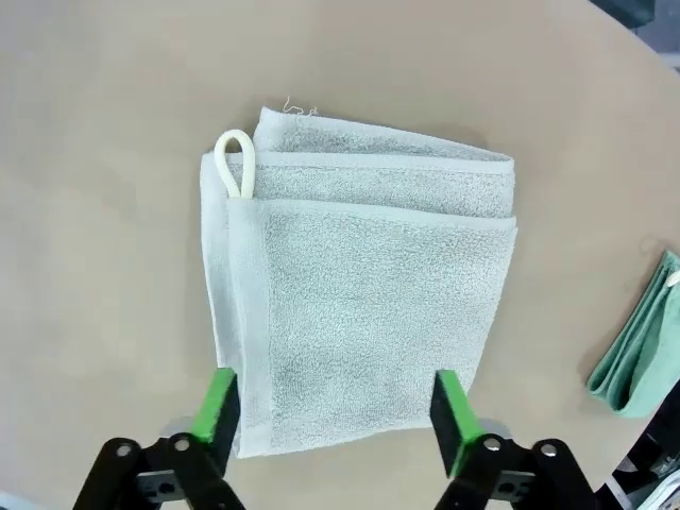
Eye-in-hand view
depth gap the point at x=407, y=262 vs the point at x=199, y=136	1.2 in
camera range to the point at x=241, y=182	7.5 in
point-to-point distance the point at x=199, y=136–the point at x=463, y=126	5.8 in
